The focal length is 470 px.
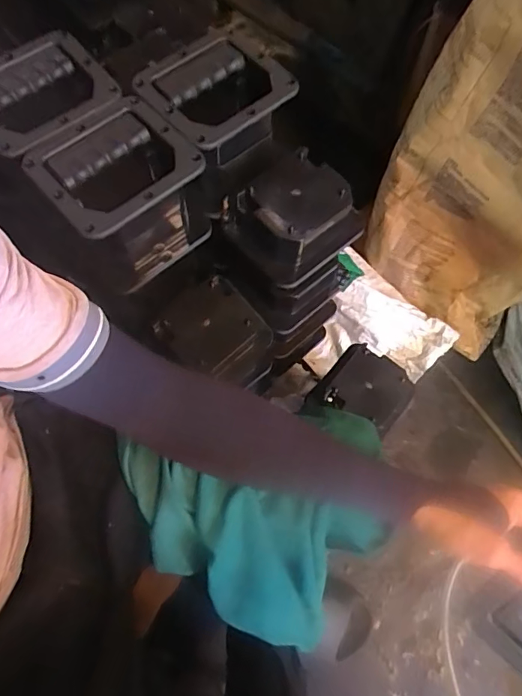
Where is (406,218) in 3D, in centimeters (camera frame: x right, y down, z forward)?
(27.4, -24.3, 89.0)

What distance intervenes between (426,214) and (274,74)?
1.404ft

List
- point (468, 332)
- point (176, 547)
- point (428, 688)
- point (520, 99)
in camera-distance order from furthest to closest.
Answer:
point (468, 332) > point (428, 688) > point (520, 99) > point (176, 547)

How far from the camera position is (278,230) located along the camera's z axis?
1.803ft

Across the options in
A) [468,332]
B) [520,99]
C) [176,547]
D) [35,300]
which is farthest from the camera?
[468,332]

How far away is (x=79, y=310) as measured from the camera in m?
0.341

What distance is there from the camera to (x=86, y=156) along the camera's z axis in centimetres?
50.6

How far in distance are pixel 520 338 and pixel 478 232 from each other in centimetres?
23.7

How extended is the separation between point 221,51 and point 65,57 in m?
0.184

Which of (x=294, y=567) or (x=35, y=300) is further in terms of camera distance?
(x=294, y=567)

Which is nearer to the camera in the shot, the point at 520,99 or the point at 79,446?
the point at 79,446

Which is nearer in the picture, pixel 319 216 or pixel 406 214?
pixel 319 216

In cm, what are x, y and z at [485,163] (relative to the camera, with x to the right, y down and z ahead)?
(34.3, -28.1, 72.3)

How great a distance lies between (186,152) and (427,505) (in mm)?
421

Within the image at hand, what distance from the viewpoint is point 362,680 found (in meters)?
0.788

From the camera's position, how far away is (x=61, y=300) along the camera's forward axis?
338 mm

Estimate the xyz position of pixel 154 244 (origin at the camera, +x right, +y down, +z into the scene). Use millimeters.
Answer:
(-129, -125, 573)

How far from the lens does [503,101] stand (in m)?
0.659

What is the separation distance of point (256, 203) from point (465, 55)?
413 mm

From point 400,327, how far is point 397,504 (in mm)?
556

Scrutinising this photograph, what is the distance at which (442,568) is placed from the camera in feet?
2.732

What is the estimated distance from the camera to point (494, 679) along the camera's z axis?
76.1cm

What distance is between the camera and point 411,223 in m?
0.890
